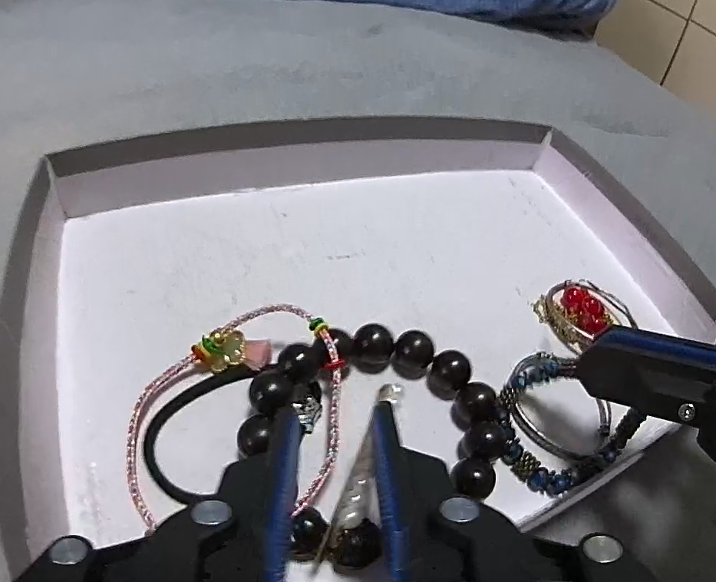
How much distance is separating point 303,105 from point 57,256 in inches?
8.10

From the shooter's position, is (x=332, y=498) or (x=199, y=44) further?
(x=199, y=44)

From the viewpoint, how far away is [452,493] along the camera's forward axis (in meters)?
0.09

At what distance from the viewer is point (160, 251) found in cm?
18.7

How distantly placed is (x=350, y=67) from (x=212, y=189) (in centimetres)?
24.0

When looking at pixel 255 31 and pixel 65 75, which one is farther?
pixel 255 31

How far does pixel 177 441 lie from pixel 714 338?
250mm

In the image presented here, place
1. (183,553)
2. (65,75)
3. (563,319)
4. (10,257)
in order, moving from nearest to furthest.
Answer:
1. (183,553)
2. (10,257)
3. (563,319)
4. (65,75)

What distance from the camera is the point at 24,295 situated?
5.05 inches

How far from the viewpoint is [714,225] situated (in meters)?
0.35

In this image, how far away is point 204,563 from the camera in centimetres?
6.5

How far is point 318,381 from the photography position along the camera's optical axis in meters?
0.15

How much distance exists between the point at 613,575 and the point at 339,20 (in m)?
0.60

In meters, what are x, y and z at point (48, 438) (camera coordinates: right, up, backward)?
(-0.092, -0.044, -0.114)

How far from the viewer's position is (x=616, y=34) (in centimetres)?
132.4

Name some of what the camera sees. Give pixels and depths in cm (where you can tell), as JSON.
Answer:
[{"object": "shallow white cardboard tray", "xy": [490, 197], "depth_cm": 26.1}, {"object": "pearly hair clip", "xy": [364, 474]}]

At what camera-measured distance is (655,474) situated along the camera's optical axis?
15.5 centimetres

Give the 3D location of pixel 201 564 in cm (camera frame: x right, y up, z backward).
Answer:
(-2.5, -4.4, -6.4)
